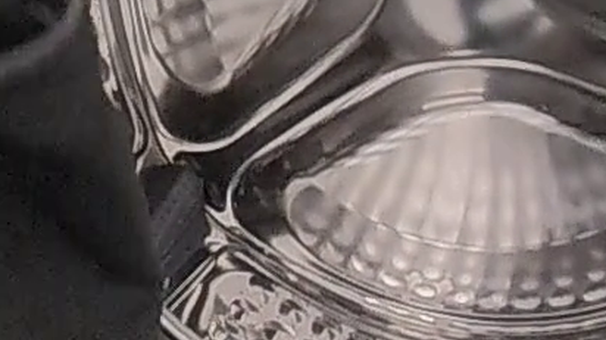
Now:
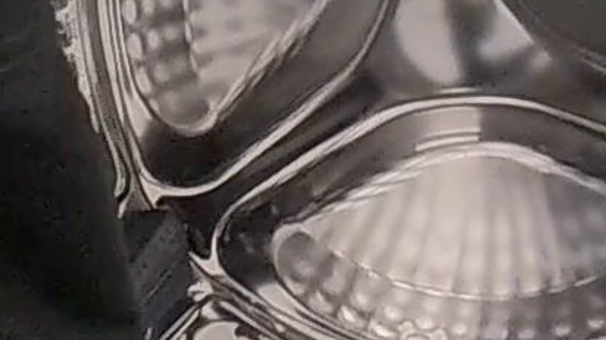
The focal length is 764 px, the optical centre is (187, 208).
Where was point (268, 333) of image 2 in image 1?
[281, 282]
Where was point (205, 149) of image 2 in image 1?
[220, 106]
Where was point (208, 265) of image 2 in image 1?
[223, 217]
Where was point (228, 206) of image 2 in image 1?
[243, 161]
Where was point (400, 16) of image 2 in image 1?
out of view
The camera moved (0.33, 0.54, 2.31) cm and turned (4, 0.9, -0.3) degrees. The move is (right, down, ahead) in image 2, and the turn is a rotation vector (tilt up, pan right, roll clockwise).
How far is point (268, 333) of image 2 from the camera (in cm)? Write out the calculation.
Same point in image 1: (281, 282)
Lens distortion: small
Corrected for the turn = (281, 282) rotated by (-4, -0.9, 0.3) degrees = (269, 337)
Disparity in y = 337 - 333 = 4 px, too small to triangulate
Depth by eye ~ 52.5 cm
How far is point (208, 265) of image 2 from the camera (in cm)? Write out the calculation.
Same point in image 1: (223, 217)
Lens distortion: small
Corrected for the turn = (223, 217) rotated by (-4, -0.9, 0.3) degrees = (211, 271)
Disparity in y = 271 - 265 = 6 px, too small to triangulate
Depth by eye ~ 55.4 cm
